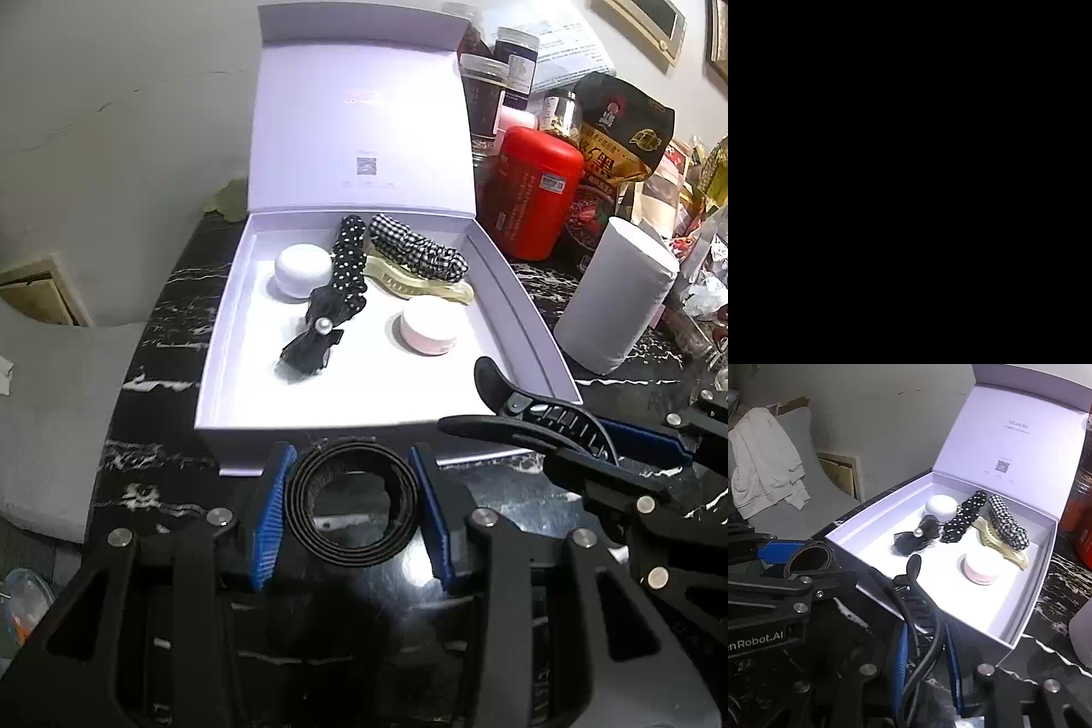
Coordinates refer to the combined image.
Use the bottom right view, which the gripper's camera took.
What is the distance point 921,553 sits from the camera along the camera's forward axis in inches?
11.54

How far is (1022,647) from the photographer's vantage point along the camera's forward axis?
0.627 ft

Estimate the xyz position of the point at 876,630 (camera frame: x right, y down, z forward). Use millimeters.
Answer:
(-36, 86, 215)

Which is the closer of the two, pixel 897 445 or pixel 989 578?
pixel 989 578

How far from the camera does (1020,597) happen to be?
0.235 metres

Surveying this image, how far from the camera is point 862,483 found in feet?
3.095

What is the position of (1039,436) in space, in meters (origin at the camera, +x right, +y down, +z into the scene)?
(0.201, -0.183, 0.277)

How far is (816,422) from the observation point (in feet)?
2.988

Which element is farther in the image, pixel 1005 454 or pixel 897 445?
pixel 897 445

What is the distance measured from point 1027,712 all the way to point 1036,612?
0.651 feet

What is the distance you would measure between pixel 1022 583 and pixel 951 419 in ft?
1.616

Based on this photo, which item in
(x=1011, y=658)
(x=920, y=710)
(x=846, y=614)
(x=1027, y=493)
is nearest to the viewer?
(x=920, y=710)

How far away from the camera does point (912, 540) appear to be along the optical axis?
0.891 feet

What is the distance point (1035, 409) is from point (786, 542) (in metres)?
0.406

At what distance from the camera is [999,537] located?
287mm

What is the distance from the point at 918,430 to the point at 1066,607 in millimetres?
619

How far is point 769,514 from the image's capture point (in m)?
0.723
